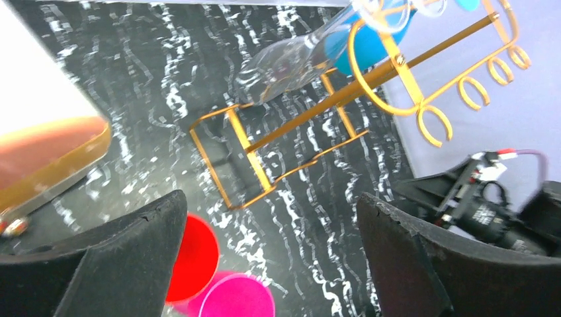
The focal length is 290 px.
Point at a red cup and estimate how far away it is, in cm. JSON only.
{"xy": [195, 267], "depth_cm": 30.7}
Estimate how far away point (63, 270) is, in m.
0.060
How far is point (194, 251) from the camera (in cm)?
32.0
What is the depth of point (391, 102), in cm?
77.4
